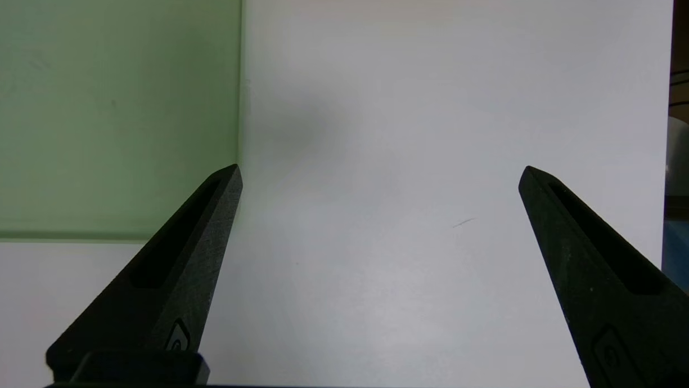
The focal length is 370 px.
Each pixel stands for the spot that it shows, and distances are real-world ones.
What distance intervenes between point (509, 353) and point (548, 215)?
0.292 metres

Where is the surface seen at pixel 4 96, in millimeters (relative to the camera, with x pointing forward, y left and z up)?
(298, 277, 79)

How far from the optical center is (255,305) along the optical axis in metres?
0.317

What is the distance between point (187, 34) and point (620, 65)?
401 millimetres

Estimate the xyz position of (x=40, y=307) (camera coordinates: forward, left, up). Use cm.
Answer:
(30.1, 25.2, -9.4)

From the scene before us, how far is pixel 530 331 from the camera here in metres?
0.338

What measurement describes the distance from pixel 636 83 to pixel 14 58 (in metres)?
0.553

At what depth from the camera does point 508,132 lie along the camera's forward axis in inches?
13.20

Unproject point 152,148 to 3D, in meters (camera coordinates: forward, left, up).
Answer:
(0.308, 0.163, 0.038)

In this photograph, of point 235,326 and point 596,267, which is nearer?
point 596,267

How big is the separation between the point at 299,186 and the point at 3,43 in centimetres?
26.6

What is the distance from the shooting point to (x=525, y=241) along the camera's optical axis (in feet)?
1.105

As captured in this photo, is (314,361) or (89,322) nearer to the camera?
(89,322)

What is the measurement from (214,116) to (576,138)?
332 mm

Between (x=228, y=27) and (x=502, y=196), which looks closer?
(x=228, y=27)

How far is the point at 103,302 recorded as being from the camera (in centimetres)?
6.8

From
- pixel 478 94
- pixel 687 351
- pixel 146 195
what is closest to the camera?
pixel 687 351

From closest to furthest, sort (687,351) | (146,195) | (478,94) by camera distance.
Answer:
(687,351)
(146,195)
(478,94)

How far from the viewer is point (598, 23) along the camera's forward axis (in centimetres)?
34.3

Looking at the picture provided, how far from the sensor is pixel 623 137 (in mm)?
345

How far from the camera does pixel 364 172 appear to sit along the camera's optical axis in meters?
0.324

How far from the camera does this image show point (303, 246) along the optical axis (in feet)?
1.050

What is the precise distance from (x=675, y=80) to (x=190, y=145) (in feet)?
2.463
